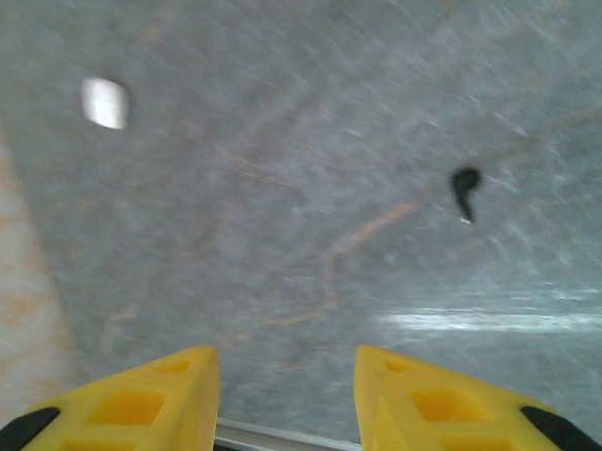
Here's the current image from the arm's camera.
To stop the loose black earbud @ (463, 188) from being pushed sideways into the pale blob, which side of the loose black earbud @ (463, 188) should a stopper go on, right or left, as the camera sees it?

Left

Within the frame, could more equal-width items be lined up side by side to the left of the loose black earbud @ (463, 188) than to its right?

Yes

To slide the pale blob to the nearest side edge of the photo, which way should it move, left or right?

Left

